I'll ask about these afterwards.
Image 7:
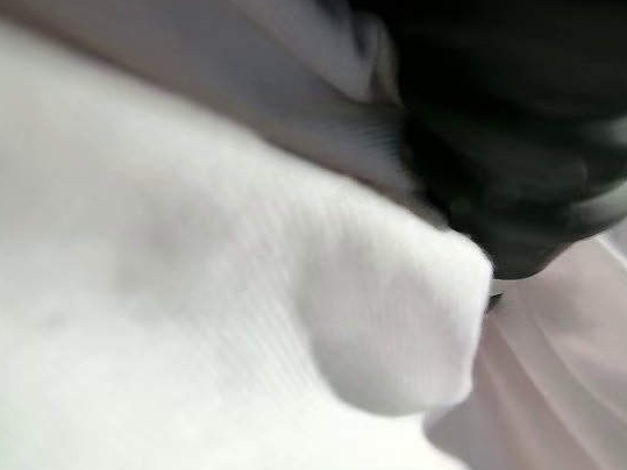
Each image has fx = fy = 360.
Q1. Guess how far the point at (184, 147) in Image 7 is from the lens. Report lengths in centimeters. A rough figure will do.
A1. Roughly 6 cm

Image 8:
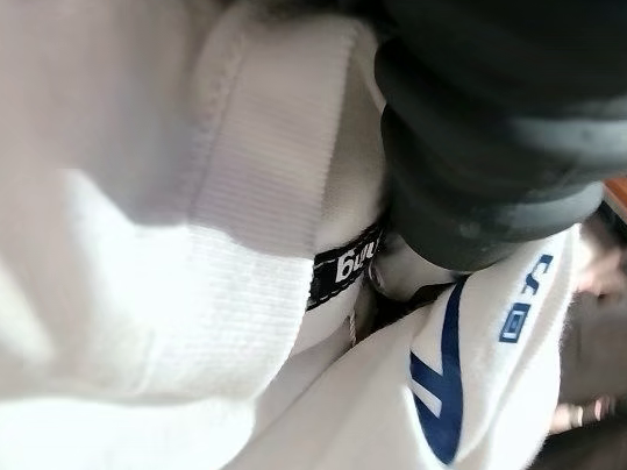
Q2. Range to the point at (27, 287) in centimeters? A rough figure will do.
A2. Roughly 6 cm

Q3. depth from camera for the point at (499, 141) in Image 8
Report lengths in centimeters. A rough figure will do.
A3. Roughly 5 cm

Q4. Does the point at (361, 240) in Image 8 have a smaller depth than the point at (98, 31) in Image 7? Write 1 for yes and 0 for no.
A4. 0

